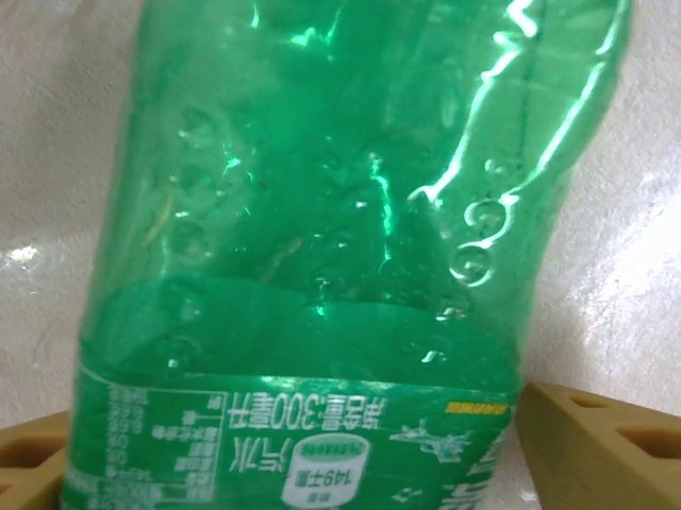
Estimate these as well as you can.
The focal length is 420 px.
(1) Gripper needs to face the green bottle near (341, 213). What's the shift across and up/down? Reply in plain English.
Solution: The move is 0 millimeters to the right and 47 millimeters up.
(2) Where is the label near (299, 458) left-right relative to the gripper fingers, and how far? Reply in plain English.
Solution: 6 millimeters to the left or so.
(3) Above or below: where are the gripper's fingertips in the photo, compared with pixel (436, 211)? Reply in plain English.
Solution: The gripper's fingertips appear below pixel (436, 211) in the photo.
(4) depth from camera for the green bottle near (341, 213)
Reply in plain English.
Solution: 69 millimeters, roughly.
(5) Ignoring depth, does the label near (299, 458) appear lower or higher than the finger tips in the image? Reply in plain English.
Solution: In the image, the label near (299, 458) appears lower than the finger tips.
